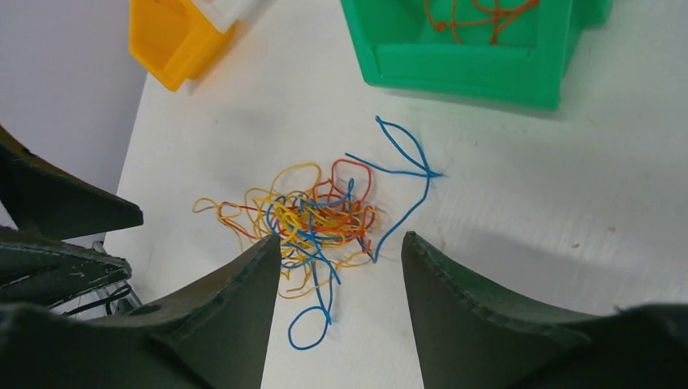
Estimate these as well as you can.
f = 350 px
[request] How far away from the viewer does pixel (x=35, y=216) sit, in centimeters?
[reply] 24.2 cm
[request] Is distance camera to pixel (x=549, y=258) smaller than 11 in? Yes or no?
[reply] Yes
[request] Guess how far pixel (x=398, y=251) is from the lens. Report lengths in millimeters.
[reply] 238 mm
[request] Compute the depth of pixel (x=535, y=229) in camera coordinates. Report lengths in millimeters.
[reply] 186 mm
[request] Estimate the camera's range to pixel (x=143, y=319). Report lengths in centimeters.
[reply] 6.1 cm
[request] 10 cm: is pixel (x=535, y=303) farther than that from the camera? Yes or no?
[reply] No
